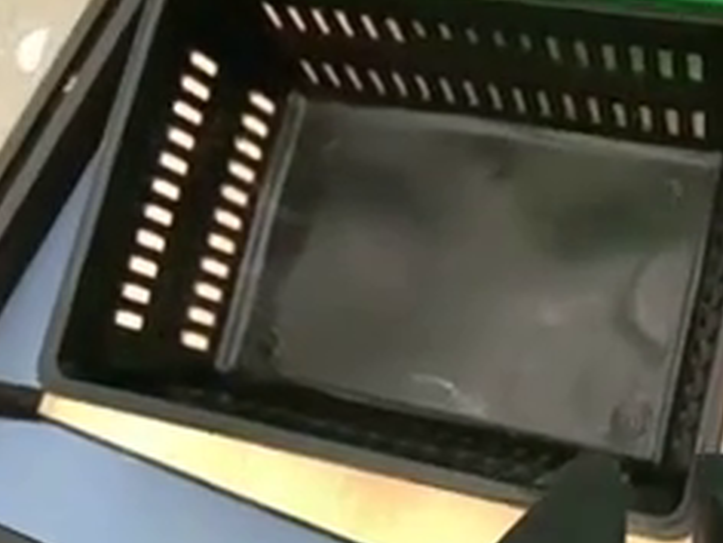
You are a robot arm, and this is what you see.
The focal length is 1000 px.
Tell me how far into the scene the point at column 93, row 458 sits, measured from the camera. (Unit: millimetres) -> ~363 mm
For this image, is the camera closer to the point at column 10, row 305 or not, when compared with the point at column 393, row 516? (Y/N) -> N
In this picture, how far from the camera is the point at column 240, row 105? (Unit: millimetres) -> ~303 mm
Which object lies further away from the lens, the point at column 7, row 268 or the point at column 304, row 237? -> the point at column 7, row 268
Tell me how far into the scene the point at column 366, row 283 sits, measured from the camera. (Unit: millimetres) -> ~299 mm
